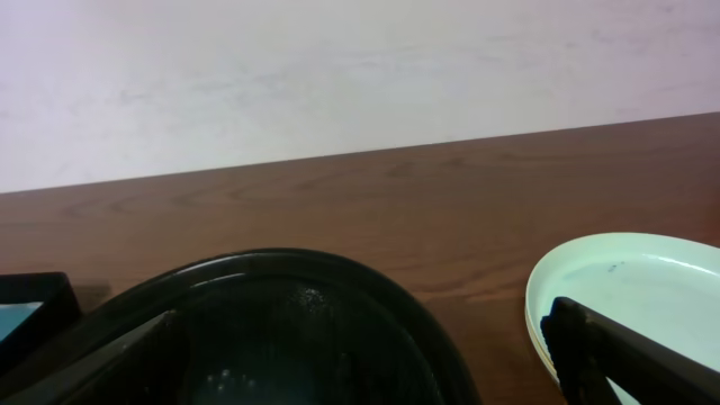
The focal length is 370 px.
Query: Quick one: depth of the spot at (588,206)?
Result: roughly 0.406 metres
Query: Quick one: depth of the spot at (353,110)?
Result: roughly 0.590 metres
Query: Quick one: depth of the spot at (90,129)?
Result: roughly 0.613 metres
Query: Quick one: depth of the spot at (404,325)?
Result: roughly 0.289 metres
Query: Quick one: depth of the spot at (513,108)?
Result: roughly 0.585 metres
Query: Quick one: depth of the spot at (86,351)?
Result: roughly 0.314 metres
